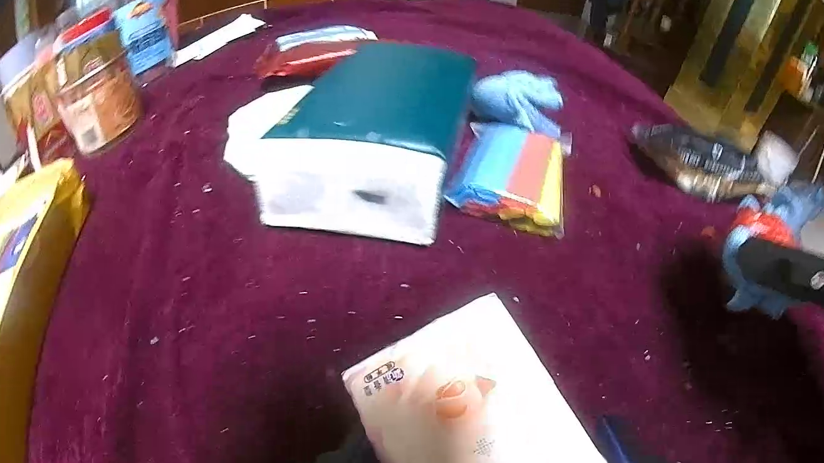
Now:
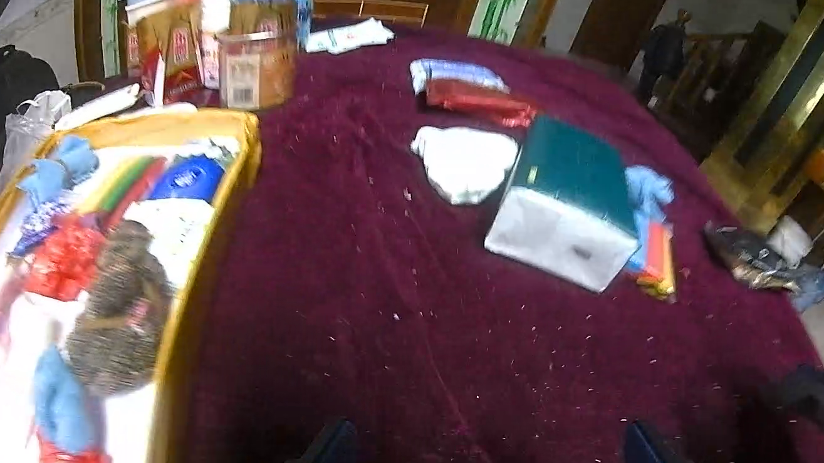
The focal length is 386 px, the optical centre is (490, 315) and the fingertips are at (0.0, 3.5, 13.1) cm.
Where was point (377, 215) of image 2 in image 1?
[167, 223]
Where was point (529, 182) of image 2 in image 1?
[277, 124]
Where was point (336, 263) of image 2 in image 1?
[120, 291]
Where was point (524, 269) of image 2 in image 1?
[319, 239]
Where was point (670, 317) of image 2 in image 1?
[560, 259]
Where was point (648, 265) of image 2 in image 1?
[510, 192]
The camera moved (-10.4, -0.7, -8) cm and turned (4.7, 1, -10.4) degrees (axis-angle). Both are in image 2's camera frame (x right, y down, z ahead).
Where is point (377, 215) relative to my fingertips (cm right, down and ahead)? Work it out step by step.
In image 1: (167, 223)
Lens distortion: too large to triangulate
Depth ~ 24.5 cm
Right of the camera ~ -7.6 cm
Down from the camera ~ -6.7 cm
Offset = (right, down, depth) - fingertips = (-7.6, -6.7, 24.5) - (0.0, 3.5, 13.1) = (-7.6, -10.2, 11.4) cm
Would the fingertips close on that exact spot? no
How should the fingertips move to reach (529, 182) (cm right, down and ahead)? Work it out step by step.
In image 1: (277, 124)
Lens distortion: too large to triangulate
Depth ~ 22.1 cm
Right of the camera ~ 2.4 cm
Down from the camera ~ -8.0 cm
Offset = (right, down, depth) - fingertips = (2.4, -8.0, 22.1) - (0.0, 3.5, 13.1) = (2.4, -11.5, 9.0) cm
Would the fingertips close on that exact spot? no
